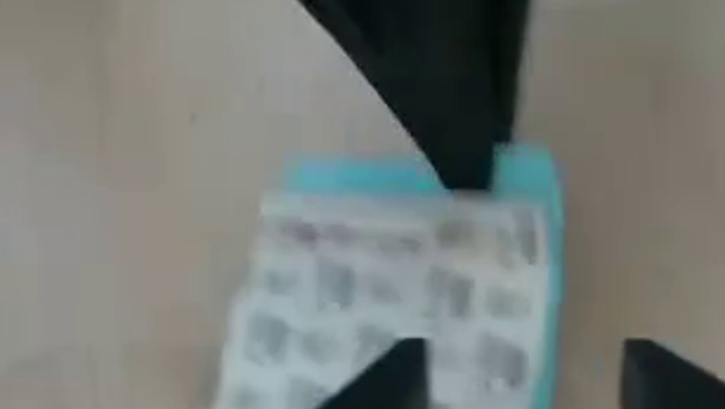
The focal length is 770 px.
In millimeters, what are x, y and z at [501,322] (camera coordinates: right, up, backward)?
(31, -26, -168)

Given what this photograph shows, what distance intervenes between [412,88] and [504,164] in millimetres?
30

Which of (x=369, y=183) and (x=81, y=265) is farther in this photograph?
(x=81, y=265)

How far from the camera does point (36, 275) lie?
8.95 inches

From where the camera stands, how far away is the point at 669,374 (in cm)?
8.7

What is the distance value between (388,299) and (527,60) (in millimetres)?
99

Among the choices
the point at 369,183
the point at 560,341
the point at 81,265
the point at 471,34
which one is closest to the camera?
the point at 471,34

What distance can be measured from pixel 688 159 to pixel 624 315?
2.05 inches

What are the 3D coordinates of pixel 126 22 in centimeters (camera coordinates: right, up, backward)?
(-8.0, 6.2, -27.8)

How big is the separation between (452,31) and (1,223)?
0.154m

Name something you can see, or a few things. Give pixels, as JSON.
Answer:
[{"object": "small patterned pack", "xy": [395, 322]}]

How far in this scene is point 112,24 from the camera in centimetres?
27.9

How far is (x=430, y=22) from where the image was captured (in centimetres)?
15.8

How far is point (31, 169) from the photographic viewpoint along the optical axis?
0.250 m

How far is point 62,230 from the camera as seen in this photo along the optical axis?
234 millimetres

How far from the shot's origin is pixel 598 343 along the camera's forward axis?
0.182 m

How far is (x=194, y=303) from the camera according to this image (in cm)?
21.2
